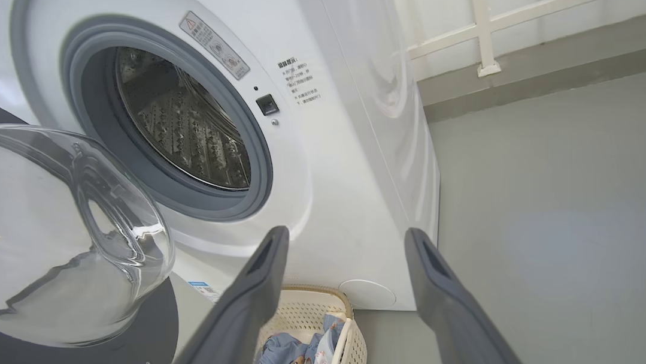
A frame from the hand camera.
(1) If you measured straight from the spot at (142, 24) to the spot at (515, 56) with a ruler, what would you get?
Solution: 113 cm or so.
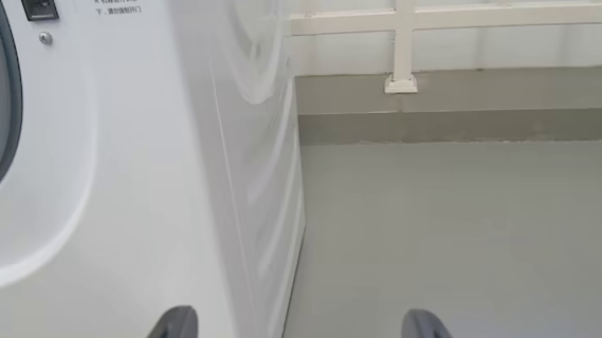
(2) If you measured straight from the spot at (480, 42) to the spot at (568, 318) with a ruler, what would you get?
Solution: 76 cm or so.
